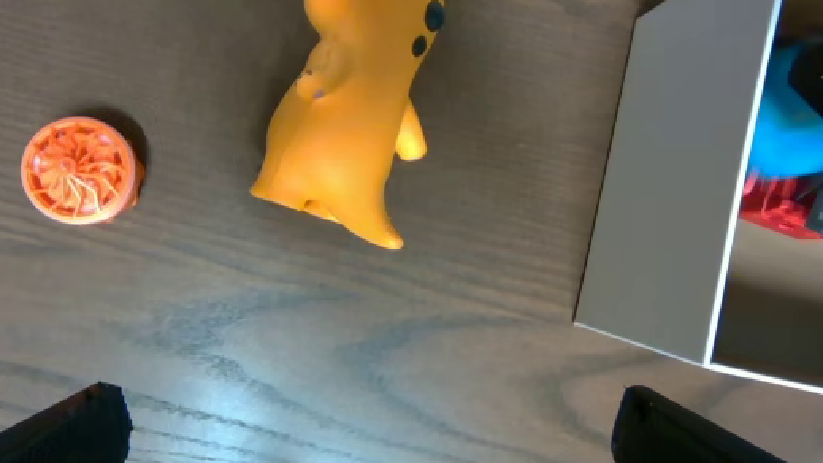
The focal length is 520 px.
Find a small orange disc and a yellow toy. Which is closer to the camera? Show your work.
Small orange disc: pixel (83, 173), depth ≈ 24.4 cm
Yellow toy: pixel (344, 126), depth ≈ 21.9 cm
Depths: 21.9 < 24.4
Closer: yellow toy
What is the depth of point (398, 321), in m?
0.289
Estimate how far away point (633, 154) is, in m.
0.277
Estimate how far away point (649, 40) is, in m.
0.287
